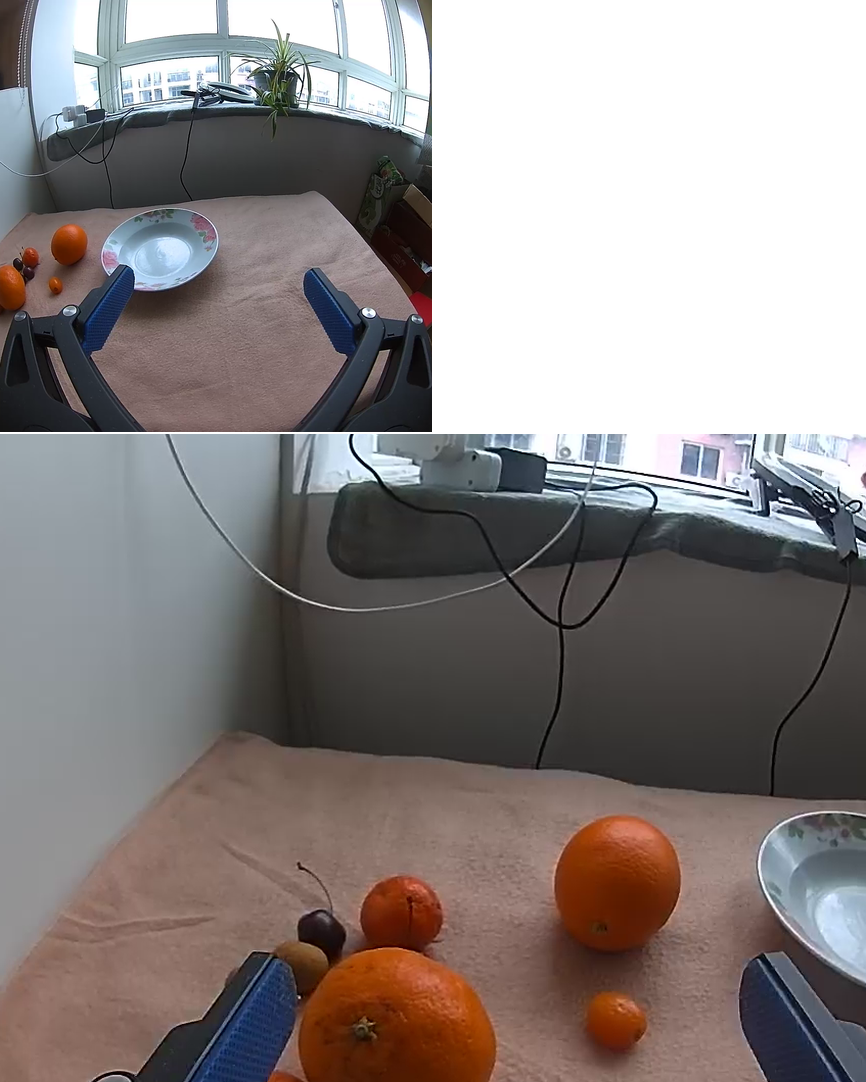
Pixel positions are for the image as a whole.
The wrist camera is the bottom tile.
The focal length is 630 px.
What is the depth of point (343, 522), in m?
0.52
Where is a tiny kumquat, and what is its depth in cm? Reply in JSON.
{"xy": [614, 1020], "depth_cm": 25.8}
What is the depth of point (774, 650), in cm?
55.3
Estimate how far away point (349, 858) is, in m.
0.36
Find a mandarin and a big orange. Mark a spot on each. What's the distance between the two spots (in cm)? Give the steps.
Mandarin: pixel (403, 914), depth ≈ 29.2 cm
Big orange: pixel (398, 1044), depth ≈ 19.6 cm
Difference across the image ≈ 3.0 cm
Depth difference = 29.2 - 19.6 = 9.6 cm
Straight-line distance = √(difference across the image² + depth difference²) = √(3.0² + 9.6²) = 10.1 cm
